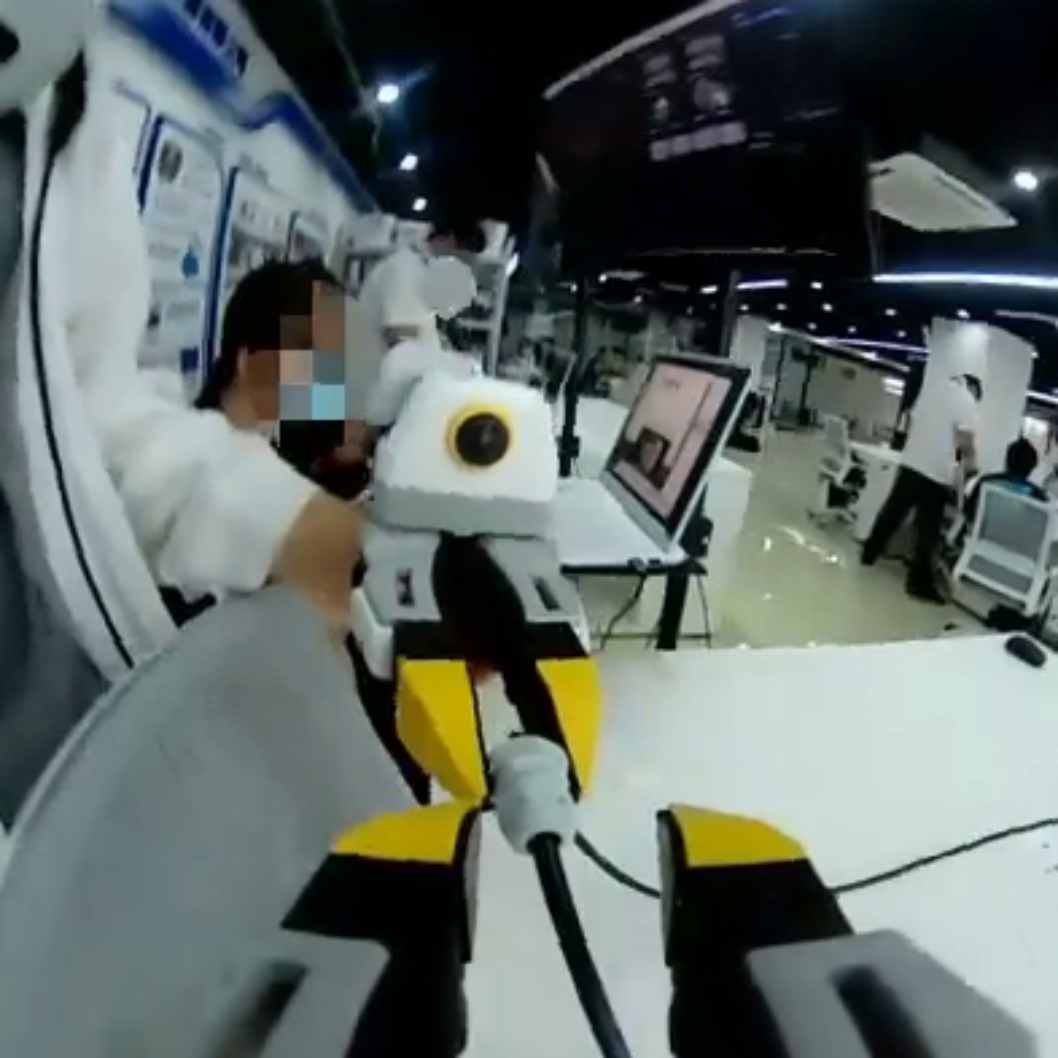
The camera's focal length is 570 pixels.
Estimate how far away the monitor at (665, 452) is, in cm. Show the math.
Physical size ≈ 23.7 cm
Edge pixels: (636, 515), (709, 359)
Size in the image = sqrt((709 - 636)^2 + (515 - 359)^2) = 172 px
Distance = focal length * physical size / size in the image = 570 * 23.7 / 172 = 78.5 cm
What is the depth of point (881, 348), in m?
4.983
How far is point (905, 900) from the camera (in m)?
0.363
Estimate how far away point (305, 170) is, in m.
2.696
